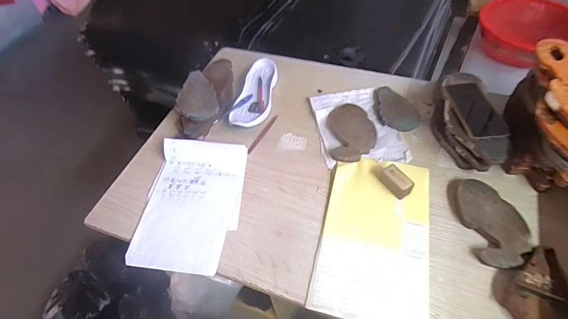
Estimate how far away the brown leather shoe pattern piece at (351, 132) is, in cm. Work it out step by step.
Edges: (351, 103), (351, 162)
Actual span across the view ~ 14.4 cm
Span in the image = 162 - 103 = 59 px
Focal length ~ 330 px
Depth = focal length * actual span / span in the image = 330 * 14.4 / 59 = 80.5 cm
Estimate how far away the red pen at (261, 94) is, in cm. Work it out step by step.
Edges: (258, 77), (262, 112)
Actual span across the view ~ 9.7 cm
Span in the image = sqrt((262 - 258)**2 + (112 - 77)**2) = 35 px
Depth = focal length * actual span / span in the image = 330 * 9.7 / 35 = 91.5 cm
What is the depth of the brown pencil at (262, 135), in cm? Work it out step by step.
Edges: (277, 115), (247, 153)
Actual span across the view ~ 12.3 cm
Span in the image = sqrt((277 - 247)**2 + (153 - 115)**2) = 48 px
Depth = focal length * actual span / span in the image = 330 * 12.3 / 48 = 84.6 cm
